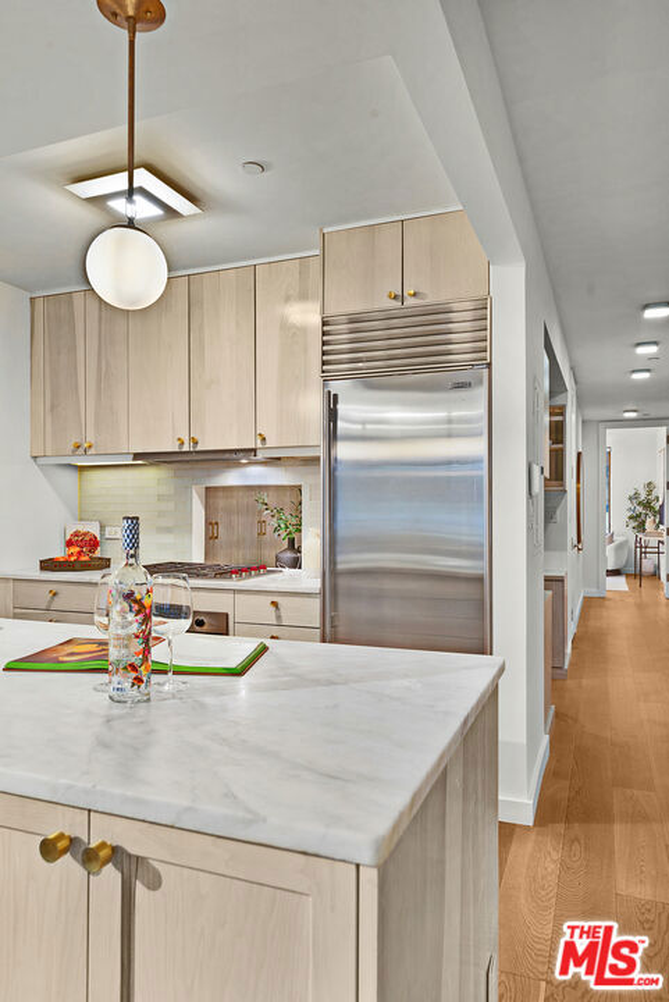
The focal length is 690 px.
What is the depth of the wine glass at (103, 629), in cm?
124.8
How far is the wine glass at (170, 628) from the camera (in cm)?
127.8
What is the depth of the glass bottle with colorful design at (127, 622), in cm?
122.9
